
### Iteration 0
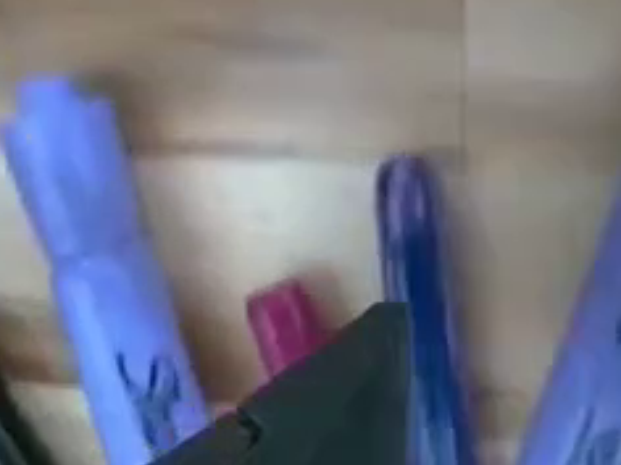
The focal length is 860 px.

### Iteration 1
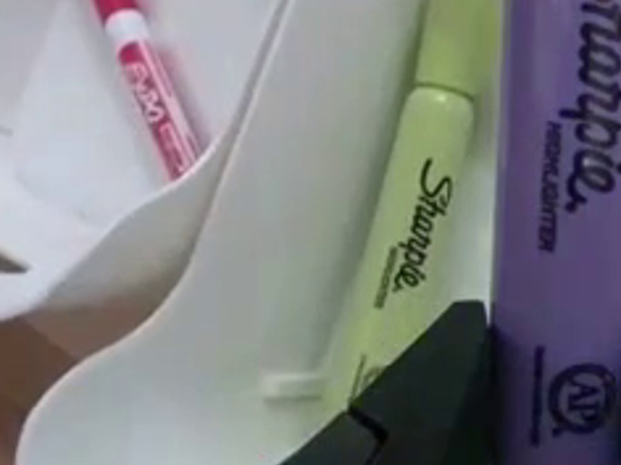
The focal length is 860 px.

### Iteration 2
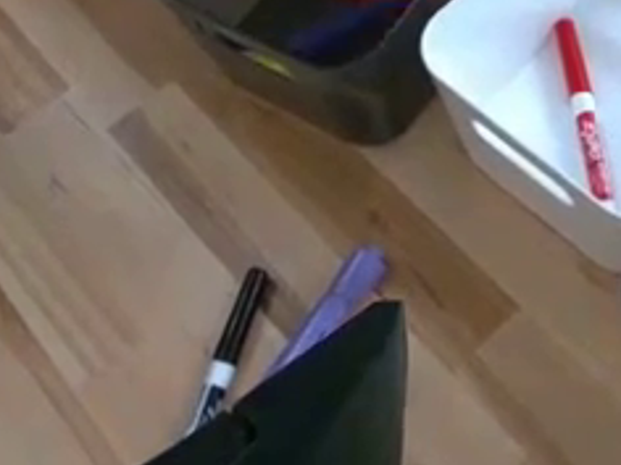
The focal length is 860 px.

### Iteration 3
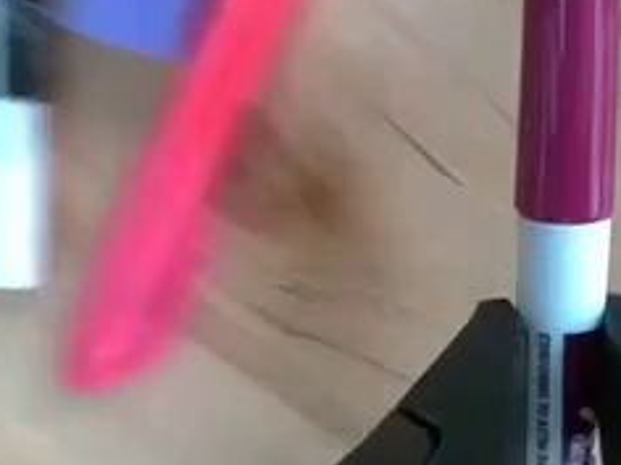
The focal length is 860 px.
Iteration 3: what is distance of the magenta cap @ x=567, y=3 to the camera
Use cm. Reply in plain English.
The magenta cap @ x=567, y=3 sits about 8.7 centimetres away.
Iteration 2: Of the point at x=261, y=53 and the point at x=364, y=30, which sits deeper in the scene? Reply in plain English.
Probably the point at x=364, y=30.
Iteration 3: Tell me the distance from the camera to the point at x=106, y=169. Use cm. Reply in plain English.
Roughly 14.6 centimetres.
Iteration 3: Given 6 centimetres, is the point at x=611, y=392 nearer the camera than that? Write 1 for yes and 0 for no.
0
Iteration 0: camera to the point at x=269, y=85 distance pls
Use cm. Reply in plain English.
It's roughly 14.1 centimetres from the lens.
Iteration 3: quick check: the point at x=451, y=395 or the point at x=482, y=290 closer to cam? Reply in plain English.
The point at x=451, y=395 is closer to the camera.
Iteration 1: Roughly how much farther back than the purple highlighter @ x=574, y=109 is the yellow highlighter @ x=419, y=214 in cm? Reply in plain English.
That's about 11.0 centimetres.
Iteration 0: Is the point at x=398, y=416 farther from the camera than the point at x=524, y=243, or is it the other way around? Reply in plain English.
I'd go with the point at x=524, y=243.
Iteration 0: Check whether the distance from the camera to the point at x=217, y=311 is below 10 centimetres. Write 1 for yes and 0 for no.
0
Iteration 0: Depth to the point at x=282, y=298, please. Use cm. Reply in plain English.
The point at x=282, y=298 sits about 14.3 centimetres away.
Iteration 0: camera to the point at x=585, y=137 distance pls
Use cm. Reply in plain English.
The camera is 12.1 centimetres from the point at x=585, y=137.
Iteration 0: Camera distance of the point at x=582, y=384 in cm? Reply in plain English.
I'd estimate 11.5 centimetres.
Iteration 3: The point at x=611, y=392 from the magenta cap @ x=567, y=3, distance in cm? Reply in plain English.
The distance is about 4.1 centimetres.
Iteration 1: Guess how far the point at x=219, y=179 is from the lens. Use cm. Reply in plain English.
Roughly 17.4 centimetres from the viewpoint.
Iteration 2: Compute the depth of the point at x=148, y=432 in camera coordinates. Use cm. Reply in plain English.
Somewhere near 40.9 centimetres.
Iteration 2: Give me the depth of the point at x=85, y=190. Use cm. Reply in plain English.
Its depth is about 47.5 centimetres.
